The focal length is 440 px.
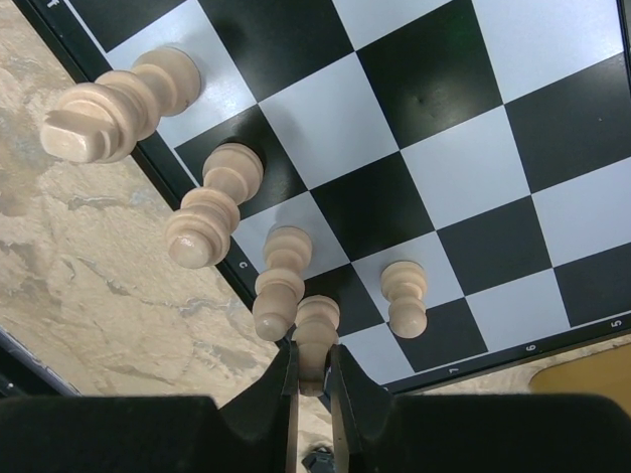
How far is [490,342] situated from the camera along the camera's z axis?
0.564 feet

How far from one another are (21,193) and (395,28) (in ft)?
0.502

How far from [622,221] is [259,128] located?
12.1cm

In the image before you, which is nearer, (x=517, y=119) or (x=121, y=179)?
(x=517, y=119)

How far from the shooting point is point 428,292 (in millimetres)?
161

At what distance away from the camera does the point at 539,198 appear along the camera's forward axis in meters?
0.138

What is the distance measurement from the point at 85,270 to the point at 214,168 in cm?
10.2

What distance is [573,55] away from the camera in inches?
4.53

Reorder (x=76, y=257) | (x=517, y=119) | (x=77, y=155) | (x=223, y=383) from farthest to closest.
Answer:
(x=223, y=383), (x=76, y=257), (x=517, y=119), (x=77, y=155)

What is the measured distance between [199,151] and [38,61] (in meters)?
0.063

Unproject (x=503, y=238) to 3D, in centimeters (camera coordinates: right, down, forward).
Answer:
(6.4, 0.1, 14.6)

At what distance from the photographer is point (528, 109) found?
0.123m

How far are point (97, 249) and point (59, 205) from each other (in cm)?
2.2

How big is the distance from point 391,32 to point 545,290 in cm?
10.5

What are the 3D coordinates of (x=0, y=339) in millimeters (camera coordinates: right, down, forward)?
(-164, 54, 228)

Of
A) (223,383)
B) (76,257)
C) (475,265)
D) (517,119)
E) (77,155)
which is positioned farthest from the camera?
(223,383)

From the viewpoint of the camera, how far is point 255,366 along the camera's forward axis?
8.44 inches

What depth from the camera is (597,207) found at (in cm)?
13.8

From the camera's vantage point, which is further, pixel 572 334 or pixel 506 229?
pixel 572 334

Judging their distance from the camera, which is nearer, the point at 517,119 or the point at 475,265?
the point at 517,119

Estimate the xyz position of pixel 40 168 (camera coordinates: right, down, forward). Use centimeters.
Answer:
(-10.4, -2.6, 16.6)

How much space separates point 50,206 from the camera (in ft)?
0.573

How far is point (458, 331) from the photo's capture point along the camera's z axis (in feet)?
0.559
